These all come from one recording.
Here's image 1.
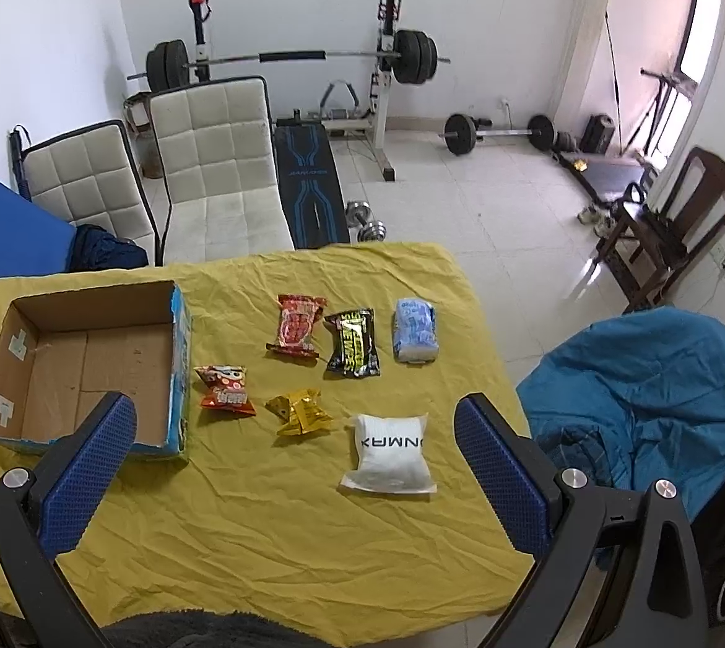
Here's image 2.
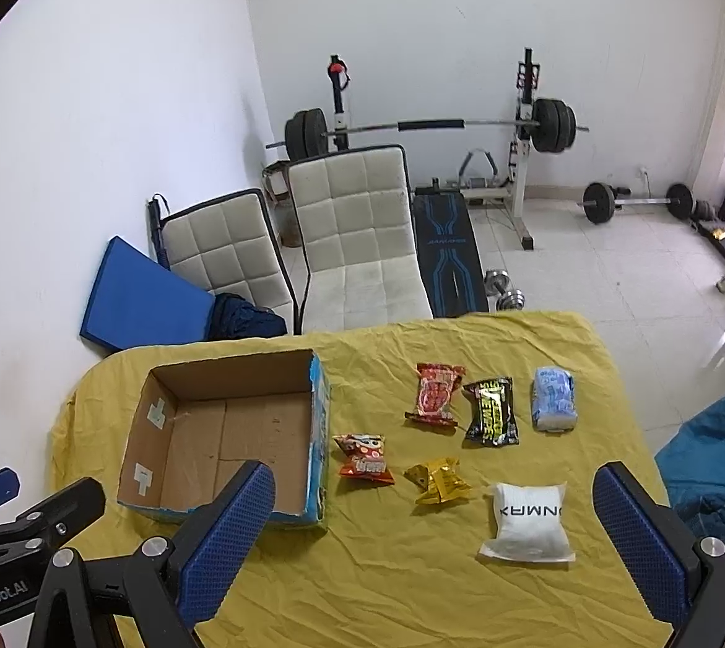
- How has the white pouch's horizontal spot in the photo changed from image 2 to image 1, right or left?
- left
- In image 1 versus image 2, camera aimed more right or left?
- right
